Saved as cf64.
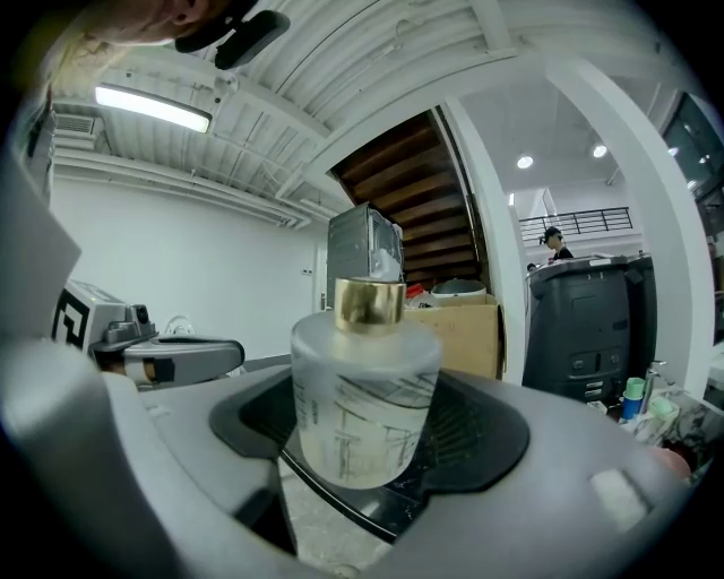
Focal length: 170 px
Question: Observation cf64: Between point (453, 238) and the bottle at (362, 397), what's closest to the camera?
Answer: bottle at (362, 397)

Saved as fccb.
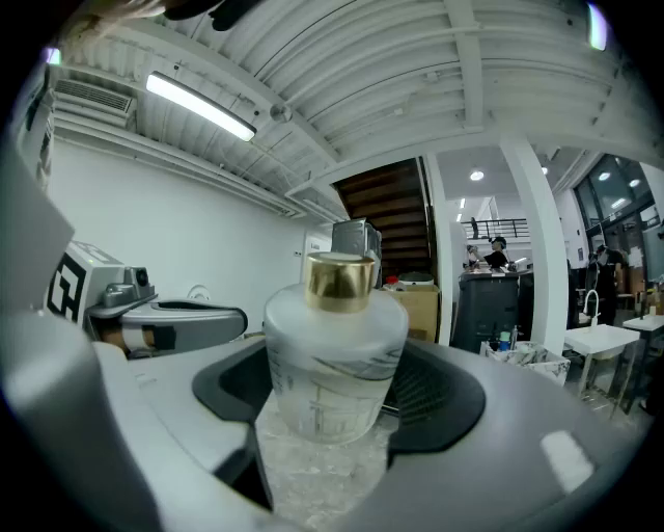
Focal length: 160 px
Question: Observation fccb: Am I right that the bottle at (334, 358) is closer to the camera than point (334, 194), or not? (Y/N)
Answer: Y

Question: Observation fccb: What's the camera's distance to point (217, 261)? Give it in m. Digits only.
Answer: 2.11

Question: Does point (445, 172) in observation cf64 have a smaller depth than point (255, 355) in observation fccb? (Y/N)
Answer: N

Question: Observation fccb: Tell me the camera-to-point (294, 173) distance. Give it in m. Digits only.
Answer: 2.17

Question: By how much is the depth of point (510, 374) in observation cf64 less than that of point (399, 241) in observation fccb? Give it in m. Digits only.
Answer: 2.27

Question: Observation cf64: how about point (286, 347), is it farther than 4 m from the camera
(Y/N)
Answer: N

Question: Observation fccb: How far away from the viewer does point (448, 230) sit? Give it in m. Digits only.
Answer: 1.24

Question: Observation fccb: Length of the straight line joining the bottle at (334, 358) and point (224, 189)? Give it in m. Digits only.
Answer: 2.84

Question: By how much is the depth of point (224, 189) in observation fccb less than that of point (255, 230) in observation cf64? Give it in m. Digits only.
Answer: 0.31

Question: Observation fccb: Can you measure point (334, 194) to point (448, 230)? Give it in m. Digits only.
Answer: 1.83

